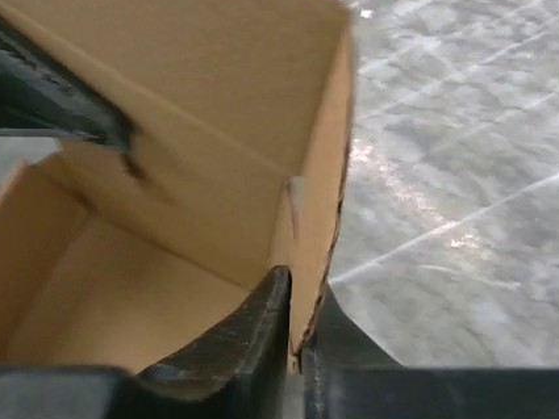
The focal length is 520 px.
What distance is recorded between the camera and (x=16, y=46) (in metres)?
0.138

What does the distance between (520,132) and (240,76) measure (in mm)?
187

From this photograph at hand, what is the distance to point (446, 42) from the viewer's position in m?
0.276

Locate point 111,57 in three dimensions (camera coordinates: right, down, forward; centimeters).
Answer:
(-3.9, -3.6, 12.4)

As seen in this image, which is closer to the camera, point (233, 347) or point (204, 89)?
point (233, 347)

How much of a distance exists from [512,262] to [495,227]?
0.059 ft

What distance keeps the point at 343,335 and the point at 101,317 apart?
0.207m

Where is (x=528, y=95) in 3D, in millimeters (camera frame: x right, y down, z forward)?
(124, -57, 249)

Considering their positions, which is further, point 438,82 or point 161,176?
point 438,82

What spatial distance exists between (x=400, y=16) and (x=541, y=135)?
0.108m

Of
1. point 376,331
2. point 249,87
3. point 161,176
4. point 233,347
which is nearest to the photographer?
point 233,347

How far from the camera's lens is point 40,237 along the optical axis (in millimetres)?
257

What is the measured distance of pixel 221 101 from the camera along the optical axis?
0.387 feet

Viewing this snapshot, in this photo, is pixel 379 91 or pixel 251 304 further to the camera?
pixel 379 91

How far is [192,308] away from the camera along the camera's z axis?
0.883 ft

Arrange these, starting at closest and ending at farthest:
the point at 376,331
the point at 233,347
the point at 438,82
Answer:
the point at 233,347 < the point at 376,331 < the point at 438,82

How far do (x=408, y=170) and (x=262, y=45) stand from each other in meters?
0.182

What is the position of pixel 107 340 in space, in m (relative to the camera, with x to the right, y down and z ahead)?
(-0.087, 0.067, 0.266)

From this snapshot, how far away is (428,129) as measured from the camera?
0.265m

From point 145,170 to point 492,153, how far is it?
166mm

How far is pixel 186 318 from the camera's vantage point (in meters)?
0.268

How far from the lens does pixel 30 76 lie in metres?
0.142

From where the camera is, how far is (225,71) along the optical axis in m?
0.108
